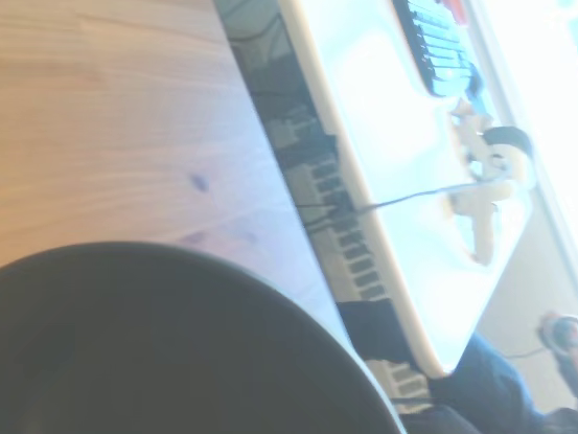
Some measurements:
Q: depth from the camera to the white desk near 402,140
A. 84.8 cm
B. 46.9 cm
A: A.
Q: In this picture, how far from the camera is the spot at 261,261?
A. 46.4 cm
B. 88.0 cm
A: A.
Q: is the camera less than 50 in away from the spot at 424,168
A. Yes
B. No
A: A.
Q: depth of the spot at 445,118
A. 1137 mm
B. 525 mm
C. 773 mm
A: A.
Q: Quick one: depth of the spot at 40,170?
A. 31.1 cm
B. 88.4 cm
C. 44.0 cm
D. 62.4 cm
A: A.
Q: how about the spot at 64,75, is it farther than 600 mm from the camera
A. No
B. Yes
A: A.
